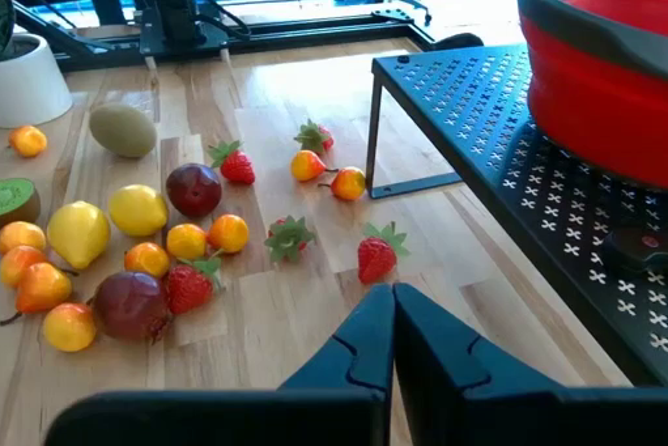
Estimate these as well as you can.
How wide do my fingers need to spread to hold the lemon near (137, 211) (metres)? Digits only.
0.043

